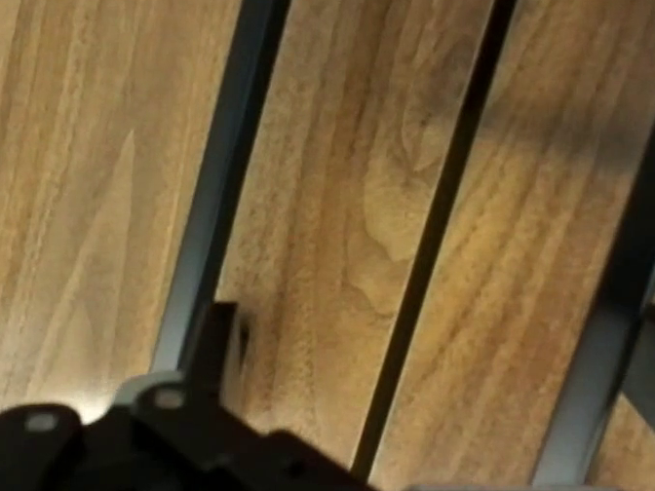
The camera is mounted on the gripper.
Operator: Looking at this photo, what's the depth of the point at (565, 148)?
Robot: 17.8 centimetres
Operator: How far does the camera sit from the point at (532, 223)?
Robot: 18.2 centimetres
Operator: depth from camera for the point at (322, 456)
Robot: 9.3 centimetres
